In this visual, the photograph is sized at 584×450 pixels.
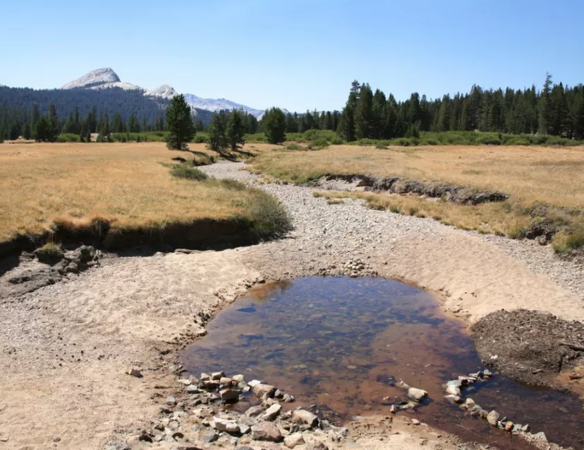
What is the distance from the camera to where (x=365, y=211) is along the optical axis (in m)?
31.9

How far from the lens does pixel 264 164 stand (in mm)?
63922

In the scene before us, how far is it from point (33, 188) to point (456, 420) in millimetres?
25966

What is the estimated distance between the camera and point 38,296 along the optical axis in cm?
1532

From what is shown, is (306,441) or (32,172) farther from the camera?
(32,172)

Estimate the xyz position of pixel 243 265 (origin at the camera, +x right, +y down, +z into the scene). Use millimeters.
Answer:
(-2011, 1703, 20277)

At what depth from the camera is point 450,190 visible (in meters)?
35.6

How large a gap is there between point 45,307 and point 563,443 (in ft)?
45.0

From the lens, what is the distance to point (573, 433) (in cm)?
932

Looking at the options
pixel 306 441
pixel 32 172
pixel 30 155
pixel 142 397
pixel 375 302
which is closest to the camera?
pixel 306 441

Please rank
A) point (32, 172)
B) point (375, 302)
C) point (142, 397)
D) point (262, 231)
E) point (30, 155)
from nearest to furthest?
point (142, 397) → point (375, 302) → point (262, 231) → point (32, 172) → point (30, 155)

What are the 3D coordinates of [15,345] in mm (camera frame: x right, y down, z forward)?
(-6841, 2982, 12168)

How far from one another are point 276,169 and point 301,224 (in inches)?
1143

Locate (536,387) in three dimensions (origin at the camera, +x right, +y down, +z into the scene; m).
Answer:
(5.67, 3.76, 11.14)

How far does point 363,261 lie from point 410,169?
2762cm

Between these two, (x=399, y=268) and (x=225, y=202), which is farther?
(x=225, y=202)

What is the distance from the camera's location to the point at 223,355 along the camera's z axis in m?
12.8

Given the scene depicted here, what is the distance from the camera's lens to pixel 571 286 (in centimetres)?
1722

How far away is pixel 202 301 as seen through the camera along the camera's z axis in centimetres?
1629

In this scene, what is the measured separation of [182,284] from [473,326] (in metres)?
9.71

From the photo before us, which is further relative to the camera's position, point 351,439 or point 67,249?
point 67,249

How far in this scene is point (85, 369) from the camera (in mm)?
11273

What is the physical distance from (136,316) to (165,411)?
205 inches
